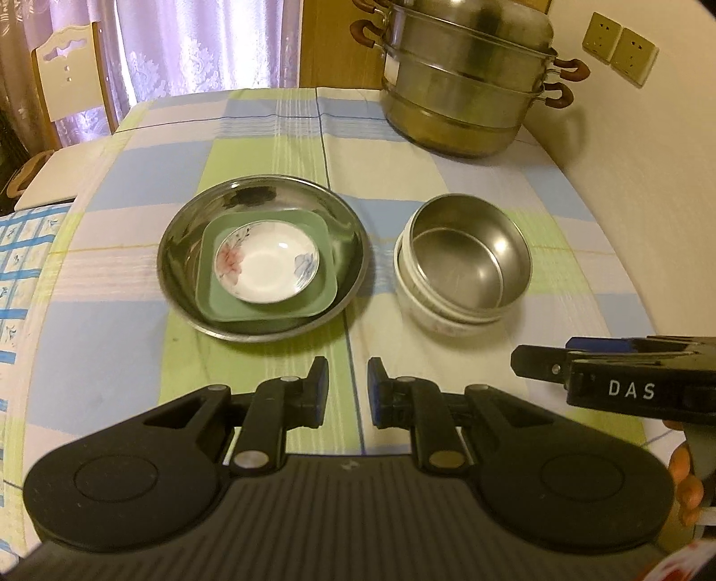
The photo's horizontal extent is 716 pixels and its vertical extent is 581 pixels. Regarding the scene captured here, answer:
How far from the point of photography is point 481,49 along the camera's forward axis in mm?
343

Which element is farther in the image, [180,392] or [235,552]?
[180,392]

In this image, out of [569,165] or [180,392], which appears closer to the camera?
[180,392]

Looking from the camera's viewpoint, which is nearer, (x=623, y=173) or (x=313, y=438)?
(x=313, y=438)

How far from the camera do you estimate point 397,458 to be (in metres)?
0.061

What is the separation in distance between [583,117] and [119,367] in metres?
0.817

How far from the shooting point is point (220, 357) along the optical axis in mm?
288

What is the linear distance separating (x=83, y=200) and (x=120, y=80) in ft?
4.248

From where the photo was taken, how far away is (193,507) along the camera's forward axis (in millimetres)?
43

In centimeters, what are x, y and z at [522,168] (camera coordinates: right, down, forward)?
(31.6, -20.9, 52.8)

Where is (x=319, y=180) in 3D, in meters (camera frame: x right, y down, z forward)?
(-0.040, -0.139, 0.440)

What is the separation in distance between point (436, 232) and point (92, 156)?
1.360 meters

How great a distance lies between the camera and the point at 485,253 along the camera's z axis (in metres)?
0.315

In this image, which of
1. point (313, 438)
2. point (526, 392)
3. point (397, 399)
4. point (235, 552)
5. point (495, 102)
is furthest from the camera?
point (495, 102)

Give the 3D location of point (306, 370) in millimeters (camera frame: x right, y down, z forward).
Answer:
(-39, 79, 293)

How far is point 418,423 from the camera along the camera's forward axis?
2.99 inches

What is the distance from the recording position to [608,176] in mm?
441

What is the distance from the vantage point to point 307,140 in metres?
0.495

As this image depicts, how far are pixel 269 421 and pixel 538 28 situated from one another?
555 millimetres

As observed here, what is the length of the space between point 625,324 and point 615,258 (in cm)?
13.6

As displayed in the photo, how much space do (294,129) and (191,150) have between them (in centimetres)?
17.2

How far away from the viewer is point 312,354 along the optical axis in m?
0.302

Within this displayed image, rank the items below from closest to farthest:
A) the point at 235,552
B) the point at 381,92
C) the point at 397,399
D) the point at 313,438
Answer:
the point at 235,552 → the point at 397,399 → the point at 313,438 → the point at 381,92
